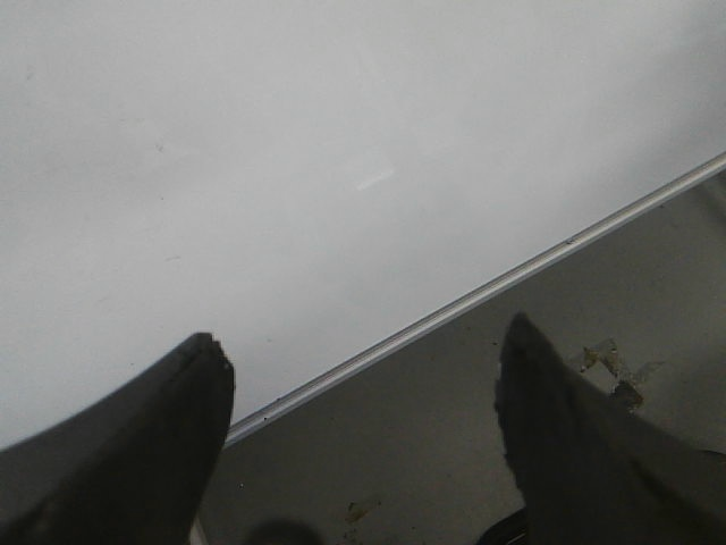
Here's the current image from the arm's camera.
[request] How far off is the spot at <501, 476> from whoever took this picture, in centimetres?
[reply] 105.5 centimetres
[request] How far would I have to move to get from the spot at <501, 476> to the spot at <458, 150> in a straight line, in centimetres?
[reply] 87.1 centimetres
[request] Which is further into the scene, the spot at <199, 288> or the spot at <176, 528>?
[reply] the spot at <199, 288>
